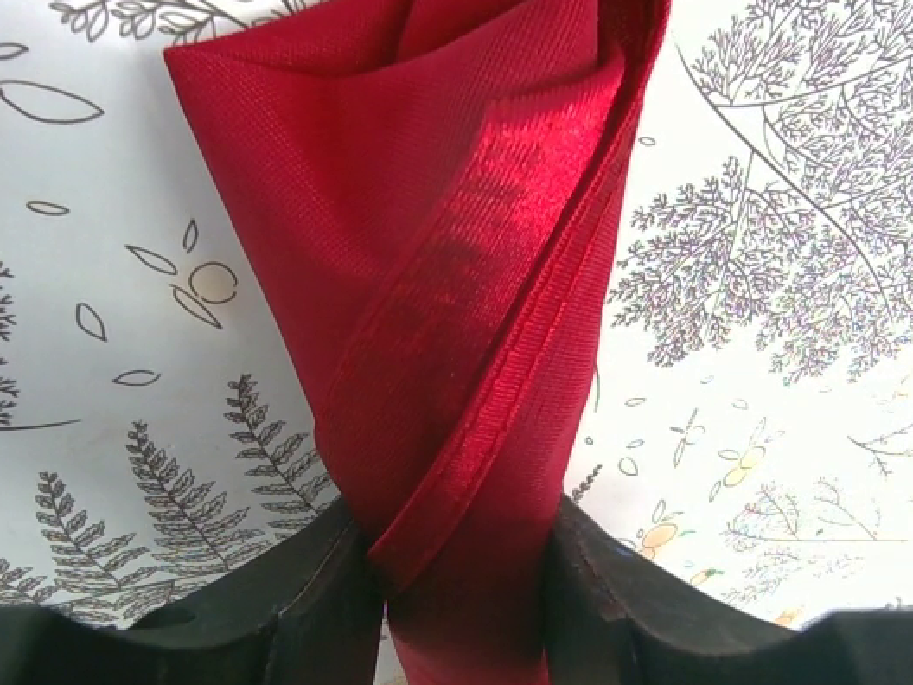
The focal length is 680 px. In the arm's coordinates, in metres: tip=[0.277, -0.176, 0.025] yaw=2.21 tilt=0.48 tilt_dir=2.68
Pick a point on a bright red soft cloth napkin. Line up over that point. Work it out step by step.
Bright red soft cloth napkin: at (415, 151)
Going straight down, the gripper lands at: (459, 494)
Offset right in the picture: about -0.010 m
Offset up in the picture: about 0.077 m
Picture right, in the arm's axes = (cos(yaw), sin(yaw)) = (cos(2.21), sin(2.21)) = (-0.597, 0.803)
Picture up, in the arm's axes = (-sin(yaw), cos(yaw)) = (-0.803, -0.597)
Move = offset right * picture right + offset up * picture up = -0.010 * (-0.597, 0.803) + 0.077 * (-0.803, -0.597) = (-0.056, -0.054) m
Goal = tip + move = (0.277, -0.176) + (-0.056, -0.054) = (0.221, -0.230) m
Length of the move = sqrt((-0.056)^2 + (-0.054)^2) = 0.078 m
Already lined up (within 0.02 m)? 0.078 >= 0.02, so no
